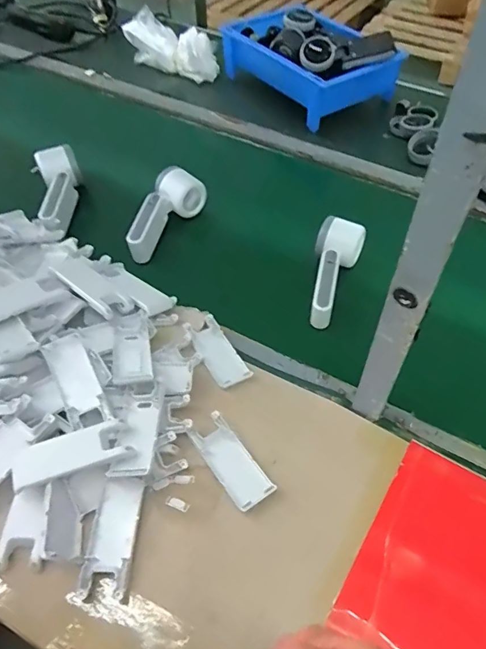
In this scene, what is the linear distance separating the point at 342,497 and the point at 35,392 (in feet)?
1.056

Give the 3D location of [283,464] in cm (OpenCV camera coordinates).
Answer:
(4.0, 14.0, 43.5)

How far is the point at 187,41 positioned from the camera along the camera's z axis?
0.961 m

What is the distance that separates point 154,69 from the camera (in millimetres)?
1005

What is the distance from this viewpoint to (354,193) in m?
0.946

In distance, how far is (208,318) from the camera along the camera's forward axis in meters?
0.555

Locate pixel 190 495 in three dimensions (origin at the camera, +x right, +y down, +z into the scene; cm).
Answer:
(-4.9, 16.4, 42.1)

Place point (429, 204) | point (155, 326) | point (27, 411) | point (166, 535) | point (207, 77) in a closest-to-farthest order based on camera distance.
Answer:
point (429, 204)
point (166, 535)
point (27, 411)
point (155, 326)
point (207, 77)

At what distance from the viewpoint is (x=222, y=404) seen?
18.66 inches

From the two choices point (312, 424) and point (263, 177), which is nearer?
point (312, 424)

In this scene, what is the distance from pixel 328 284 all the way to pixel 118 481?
0.331 metres

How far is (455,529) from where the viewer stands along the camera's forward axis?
0.388 metres

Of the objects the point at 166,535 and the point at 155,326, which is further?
the point at 155,326

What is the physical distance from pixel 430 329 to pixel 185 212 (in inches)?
16.73

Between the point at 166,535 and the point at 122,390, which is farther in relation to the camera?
the point at 122,390

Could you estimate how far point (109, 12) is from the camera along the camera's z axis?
1.178 meters

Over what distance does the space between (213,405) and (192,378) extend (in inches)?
1.47

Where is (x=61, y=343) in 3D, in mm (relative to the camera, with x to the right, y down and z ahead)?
(-184, 22, 477)

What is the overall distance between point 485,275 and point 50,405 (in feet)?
2.088

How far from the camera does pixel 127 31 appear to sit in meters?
1.013

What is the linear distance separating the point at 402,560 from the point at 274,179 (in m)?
0.916

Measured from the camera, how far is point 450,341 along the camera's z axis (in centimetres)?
70.4

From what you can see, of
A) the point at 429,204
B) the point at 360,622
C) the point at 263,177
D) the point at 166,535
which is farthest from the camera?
the point at 263,177
